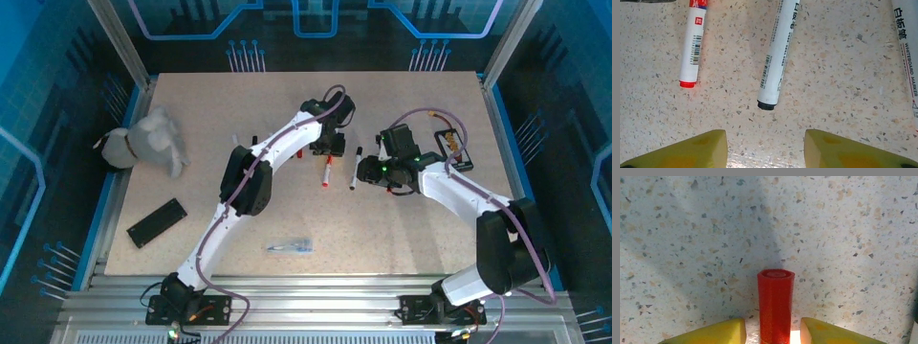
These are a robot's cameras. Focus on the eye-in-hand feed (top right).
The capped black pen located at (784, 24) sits 9 cm from the gripper's fingertips.
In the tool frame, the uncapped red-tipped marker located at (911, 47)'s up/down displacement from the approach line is 2 cm up.
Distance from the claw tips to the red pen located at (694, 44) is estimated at 13 cm.
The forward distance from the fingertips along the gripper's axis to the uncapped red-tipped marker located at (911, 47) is 5 cm.
